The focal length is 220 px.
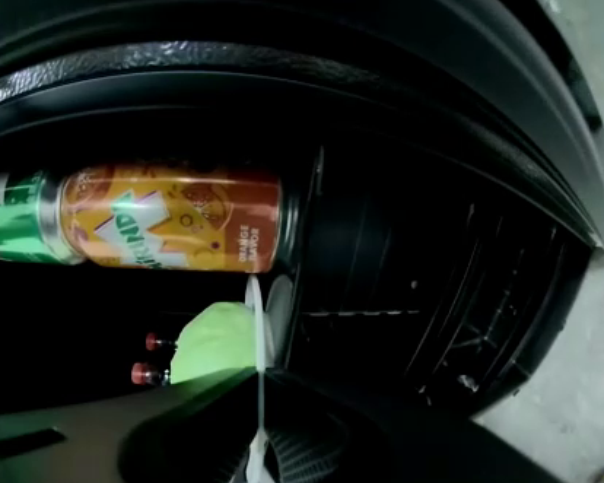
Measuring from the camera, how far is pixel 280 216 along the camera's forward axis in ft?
0.284

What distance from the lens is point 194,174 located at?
7.7 cm

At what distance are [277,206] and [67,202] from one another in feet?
0.299

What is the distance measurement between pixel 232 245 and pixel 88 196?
0.212ft

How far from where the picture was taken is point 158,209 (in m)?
0.072

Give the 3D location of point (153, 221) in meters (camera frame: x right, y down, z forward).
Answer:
(-0.056, -0.009, 0.072)

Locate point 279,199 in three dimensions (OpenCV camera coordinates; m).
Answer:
(-0.009, -0.017, 0.086)

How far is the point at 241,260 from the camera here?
0.089m

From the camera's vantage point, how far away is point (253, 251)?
0.288 ft

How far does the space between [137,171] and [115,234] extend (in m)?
0.027

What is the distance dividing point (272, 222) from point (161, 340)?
0.304m

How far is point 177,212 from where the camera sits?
75mm

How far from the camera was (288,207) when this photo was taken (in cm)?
8.7

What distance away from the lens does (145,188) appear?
0.070 meters

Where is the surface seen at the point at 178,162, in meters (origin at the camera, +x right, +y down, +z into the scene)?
(-0.047, -0.032, 0.077)

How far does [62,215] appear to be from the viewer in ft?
0.204
